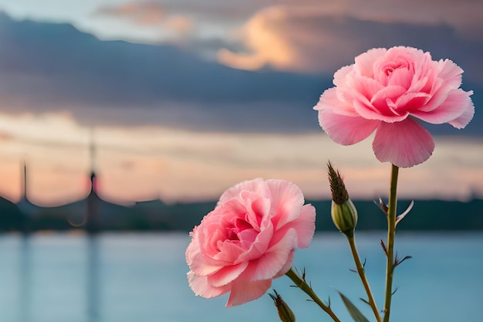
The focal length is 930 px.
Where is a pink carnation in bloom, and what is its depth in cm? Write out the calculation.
Location: (394, 103)
Opposite edges: (315, 109), (471, 93)
Span in the image = sqrt((471 - 315)**2 + (109 - 93)**2) = 157 px
Actual span ~ 7.3 cm
Depth = focal length * actual span / span in the image = 930 * 7.3 / 157 = 43.2 cm
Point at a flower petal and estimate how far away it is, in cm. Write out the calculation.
Location: (403, 143)
Opposite edges: (373, 142), (434, 145)
Span in the image = sqrt((434 - 373)**2 + (145 - 142)**2) = 61 px
Actual span ~ 2.8 cm
Depth = focal length * actual span / span in the image = 930 * 2.8 / 61 = 42.7 cm
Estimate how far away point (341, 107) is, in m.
0.439
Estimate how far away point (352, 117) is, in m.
0.437
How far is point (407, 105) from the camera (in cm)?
43.0
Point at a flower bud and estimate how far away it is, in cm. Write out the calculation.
Location: (341, 204)
Opposite edges: (329, 162), (349, 236)
Span in the image = sqrt((349 - 329)**2 + (236 - 162)**2) = 77 px
Actual span ~ 3.5 cm
Depth = focal length * actual span / span in the image = 930 * 3.5 / 77 = 42.3 cm
